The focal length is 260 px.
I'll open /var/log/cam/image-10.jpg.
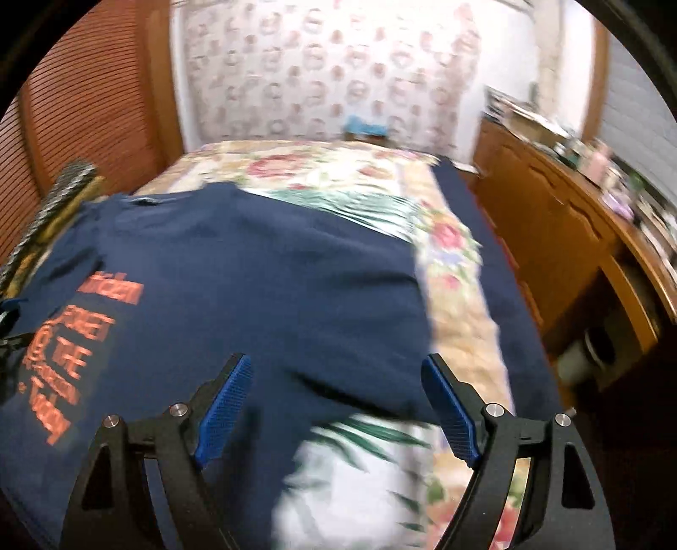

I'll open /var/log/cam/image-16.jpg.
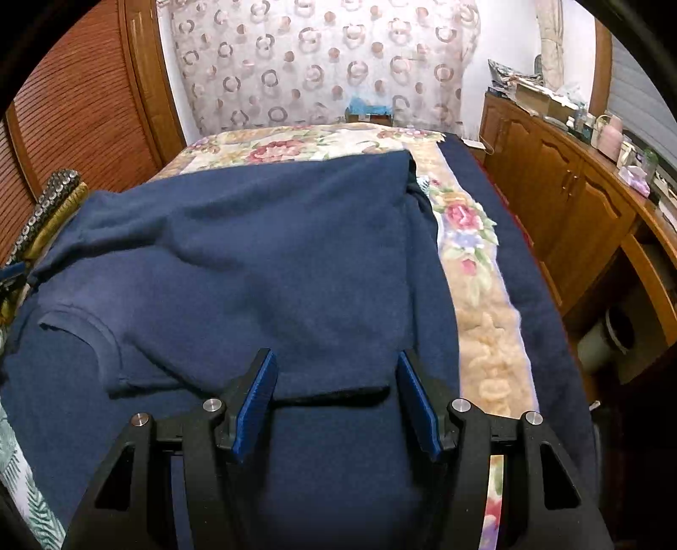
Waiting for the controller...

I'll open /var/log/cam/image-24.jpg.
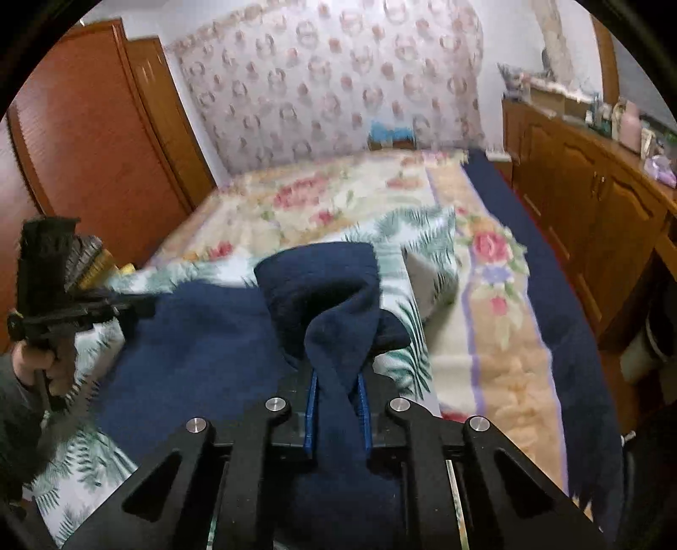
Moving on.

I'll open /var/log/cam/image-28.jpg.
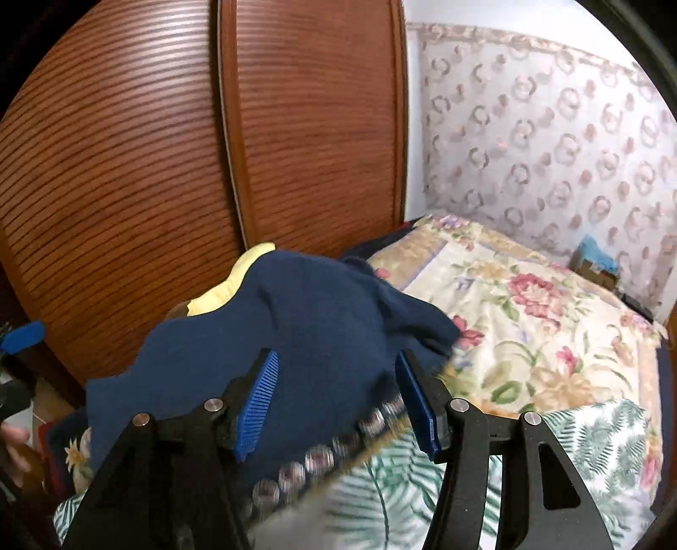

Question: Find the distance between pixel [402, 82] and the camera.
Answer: Around 83.9 centimeters

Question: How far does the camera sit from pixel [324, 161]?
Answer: Around 79.6 centimeters

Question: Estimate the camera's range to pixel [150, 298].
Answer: Around 54.9 centimeters

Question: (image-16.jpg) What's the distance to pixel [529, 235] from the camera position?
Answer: Around 123.7 centimeters

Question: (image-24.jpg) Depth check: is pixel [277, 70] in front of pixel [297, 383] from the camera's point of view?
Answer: No

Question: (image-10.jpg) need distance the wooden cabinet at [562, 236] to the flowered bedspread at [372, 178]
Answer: Around 91.7 centimeters

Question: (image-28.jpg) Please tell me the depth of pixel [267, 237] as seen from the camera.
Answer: Around 76.5 centimeters

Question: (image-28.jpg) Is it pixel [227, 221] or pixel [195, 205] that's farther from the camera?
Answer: Pixel [227, 221]

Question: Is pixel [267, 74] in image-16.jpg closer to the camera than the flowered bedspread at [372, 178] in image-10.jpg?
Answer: No

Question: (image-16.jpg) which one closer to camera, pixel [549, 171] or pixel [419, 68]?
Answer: Pixel [549, 171]

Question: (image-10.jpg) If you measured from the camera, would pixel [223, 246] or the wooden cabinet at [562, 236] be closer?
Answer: Pixel [223, 246]

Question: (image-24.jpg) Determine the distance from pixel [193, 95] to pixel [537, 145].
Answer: Around 254.0 centimeters

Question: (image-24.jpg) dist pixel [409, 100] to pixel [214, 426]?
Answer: Around 204.4 centimeters

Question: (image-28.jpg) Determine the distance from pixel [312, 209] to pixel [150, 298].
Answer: Around 57.6 centimeters

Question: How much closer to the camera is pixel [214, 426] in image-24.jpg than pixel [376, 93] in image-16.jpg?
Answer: 142.5 centimeters

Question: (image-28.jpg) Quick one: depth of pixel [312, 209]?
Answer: Around 85.0 centimeters

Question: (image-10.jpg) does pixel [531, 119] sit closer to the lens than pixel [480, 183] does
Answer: Yes

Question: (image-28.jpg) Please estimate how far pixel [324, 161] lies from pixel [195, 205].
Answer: Around 44.3 centimeters

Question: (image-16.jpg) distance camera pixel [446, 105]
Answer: Around 149.8 centimeters

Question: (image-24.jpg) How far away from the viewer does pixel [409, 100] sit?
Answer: Around 147.7 centimeters

